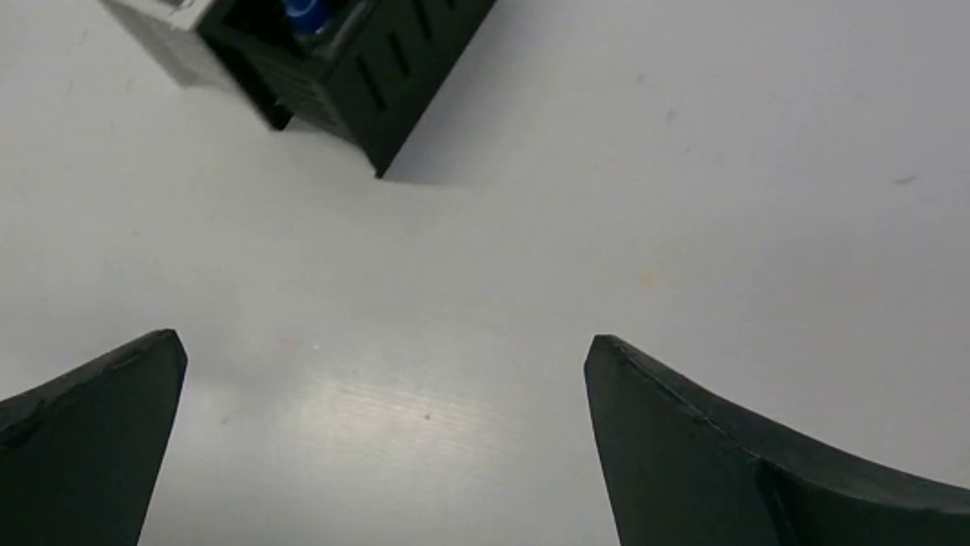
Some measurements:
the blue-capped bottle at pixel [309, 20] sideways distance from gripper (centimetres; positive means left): 5.8
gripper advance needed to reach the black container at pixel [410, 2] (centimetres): 34.2
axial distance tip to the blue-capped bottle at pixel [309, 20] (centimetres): 31.8
